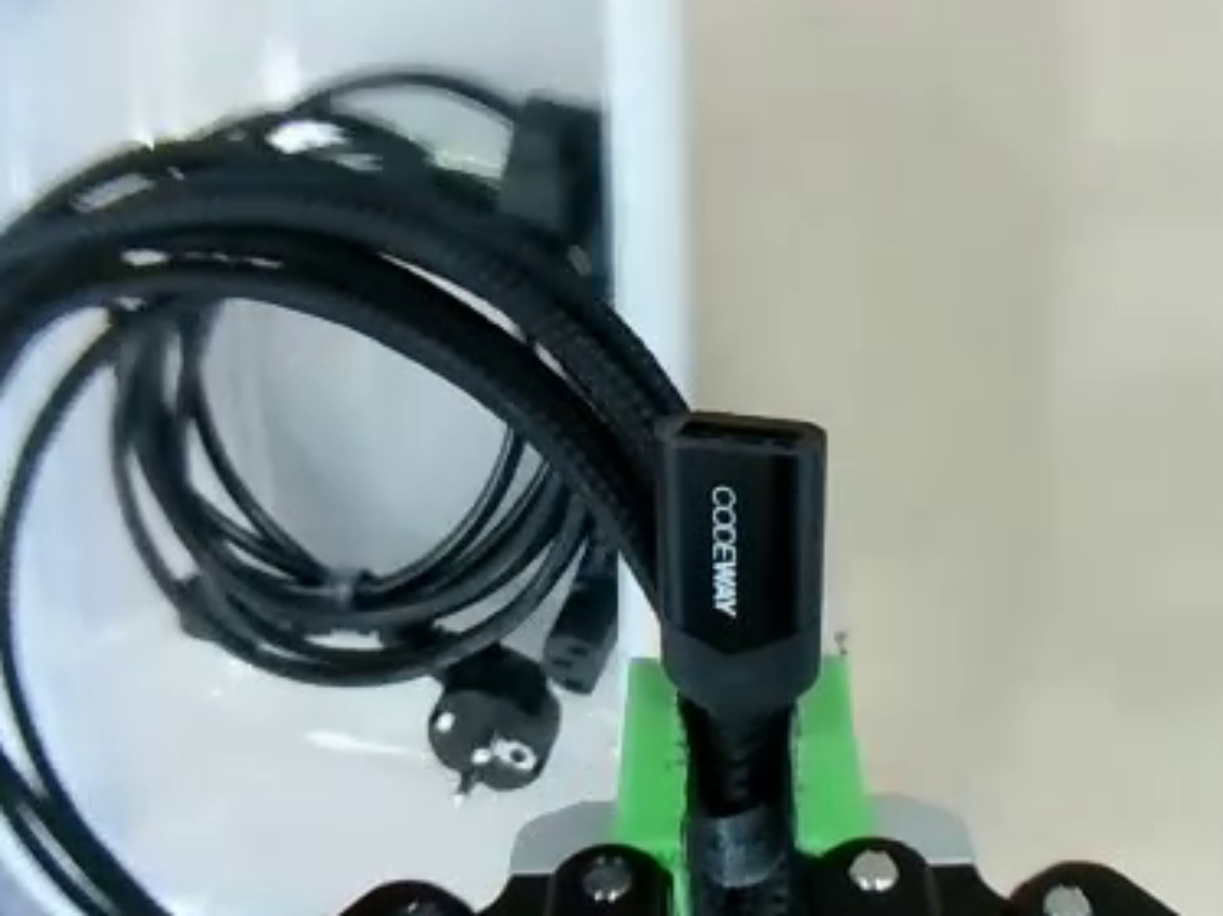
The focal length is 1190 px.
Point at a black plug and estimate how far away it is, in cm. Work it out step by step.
Pixel: (498, 711)
Edges: (466, 662), (523, 787)
Span in pixels = sqrt((523 - 466)^2 + (787 - 662)^2) = 137 px
Physical span: about 4.0 cm
Depth = focal length * physical span / span in pixels = 1190 * 4.0 / 137 = 34.7 cm
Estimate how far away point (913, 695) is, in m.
0.367
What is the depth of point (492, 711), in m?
0.329
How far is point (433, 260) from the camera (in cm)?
13.7
